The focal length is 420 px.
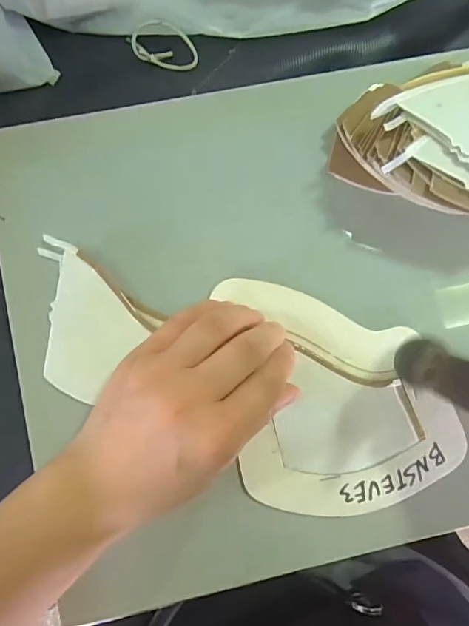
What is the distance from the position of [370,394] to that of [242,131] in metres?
0.178

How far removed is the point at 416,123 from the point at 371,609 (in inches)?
10.00

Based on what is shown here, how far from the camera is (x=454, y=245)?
0.835ft

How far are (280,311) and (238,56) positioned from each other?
0.180 metres

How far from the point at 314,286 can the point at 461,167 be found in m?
0.097

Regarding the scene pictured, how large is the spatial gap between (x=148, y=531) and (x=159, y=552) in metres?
0.014

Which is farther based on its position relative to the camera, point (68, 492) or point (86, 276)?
point (86, 276)

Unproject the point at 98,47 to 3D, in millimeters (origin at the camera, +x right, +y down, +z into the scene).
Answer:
(-92, -178, 281)

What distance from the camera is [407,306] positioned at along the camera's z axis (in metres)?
0.256

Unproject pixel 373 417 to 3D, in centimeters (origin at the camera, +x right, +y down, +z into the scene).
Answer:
(8.1, 6.1, 24.5)

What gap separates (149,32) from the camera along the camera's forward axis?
10.84 inches

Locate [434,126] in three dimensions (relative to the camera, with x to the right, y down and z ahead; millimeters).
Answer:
(98, -91, 205)

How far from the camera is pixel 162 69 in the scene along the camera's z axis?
28.2 cm

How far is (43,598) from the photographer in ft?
0.631

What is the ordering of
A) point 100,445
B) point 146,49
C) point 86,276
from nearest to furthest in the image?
1. point 100,445
2. point 86,276
3. point 146,49

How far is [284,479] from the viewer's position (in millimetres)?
239

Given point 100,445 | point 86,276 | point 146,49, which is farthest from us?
point 146,49

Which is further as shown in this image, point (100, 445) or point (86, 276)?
point (86, 276)

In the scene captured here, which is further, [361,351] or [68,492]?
[361,351]

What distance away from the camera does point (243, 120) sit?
10.18 inches

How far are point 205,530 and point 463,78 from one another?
0.896 ft

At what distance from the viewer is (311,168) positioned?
10.28 inches

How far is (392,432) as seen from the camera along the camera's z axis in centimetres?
24.4
